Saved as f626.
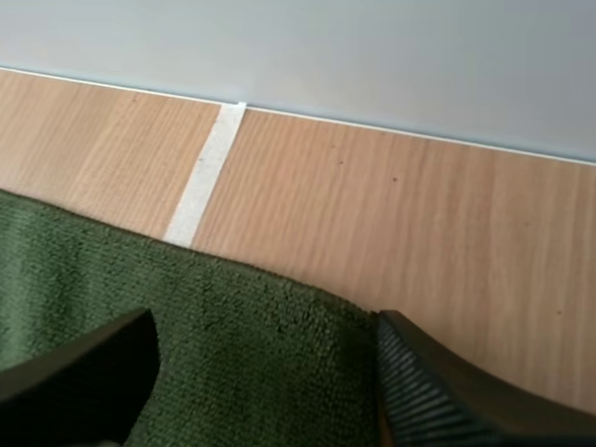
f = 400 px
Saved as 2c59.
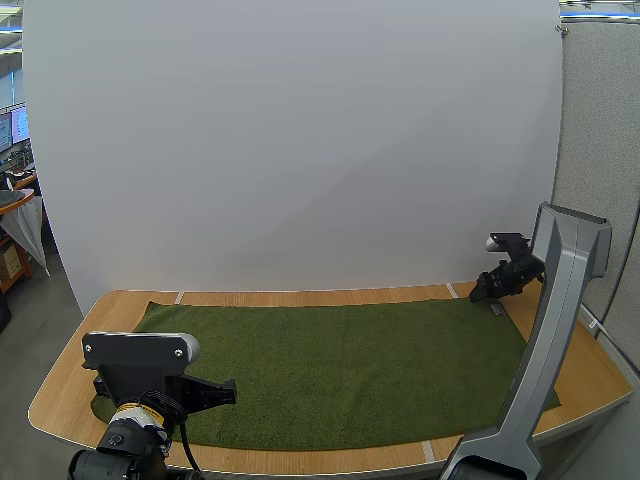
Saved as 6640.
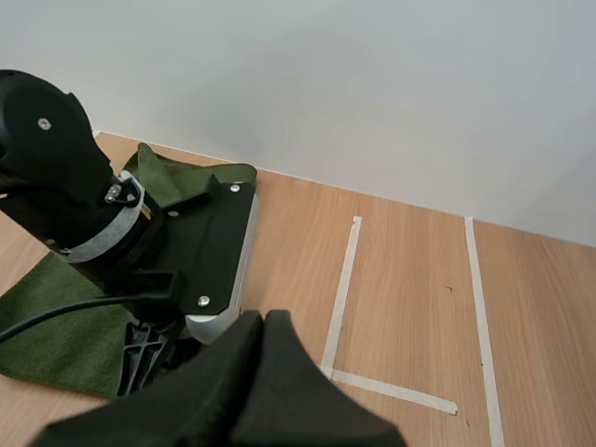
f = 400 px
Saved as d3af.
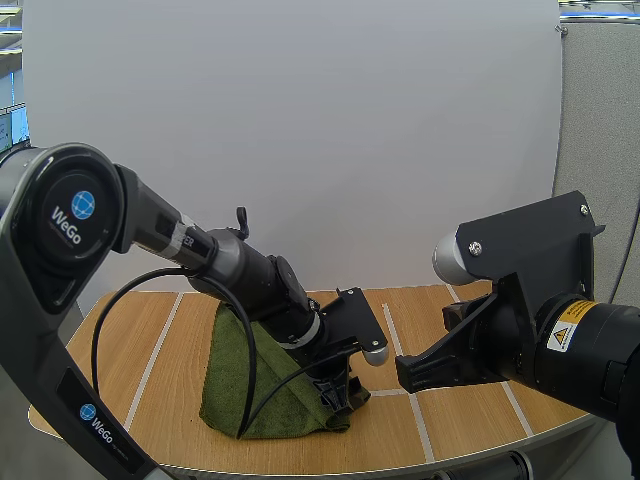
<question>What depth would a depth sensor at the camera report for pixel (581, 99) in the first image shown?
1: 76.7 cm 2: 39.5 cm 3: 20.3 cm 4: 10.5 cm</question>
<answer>4</answer>
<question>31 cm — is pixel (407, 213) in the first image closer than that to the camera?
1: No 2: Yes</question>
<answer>2</answer>
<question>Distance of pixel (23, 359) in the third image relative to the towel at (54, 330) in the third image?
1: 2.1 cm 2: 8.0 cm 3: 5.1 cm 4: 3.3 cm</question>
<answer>4</answer>
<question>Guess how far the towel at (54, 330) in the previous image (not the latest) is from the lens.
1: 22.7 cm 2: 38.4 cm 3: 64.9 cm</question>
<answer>2</answer>
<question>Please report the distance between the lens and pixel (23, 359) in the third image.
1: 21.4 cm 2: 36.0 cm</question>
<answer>2</answer>
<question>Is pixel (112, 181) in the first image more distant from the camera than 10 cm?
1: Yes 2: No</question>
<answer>1</answer>
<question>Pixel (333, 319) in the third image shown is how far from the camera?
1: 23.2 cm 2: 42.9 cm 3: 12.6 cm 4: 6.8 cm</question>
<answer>2</answer>
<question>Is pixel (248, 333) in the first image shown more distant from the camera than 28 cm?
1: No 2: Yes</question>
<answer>1</answer>
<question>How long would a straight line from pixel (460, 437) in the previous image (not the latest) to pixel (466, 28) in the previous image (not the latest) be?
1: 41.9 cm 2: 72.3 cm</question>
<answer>1</answer>
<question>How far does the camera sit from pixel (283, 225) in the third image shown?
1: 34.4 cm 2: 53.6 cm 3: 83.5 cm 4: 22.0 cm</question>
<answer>2</answer>
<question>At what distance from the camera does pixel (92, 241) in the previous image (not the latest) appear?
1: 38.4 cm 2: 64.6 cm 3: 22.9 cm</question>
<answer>3</answer>
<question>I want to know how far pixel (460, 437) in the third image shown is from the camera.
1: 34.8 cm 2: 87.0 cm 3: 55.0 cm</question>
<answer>1</answer>
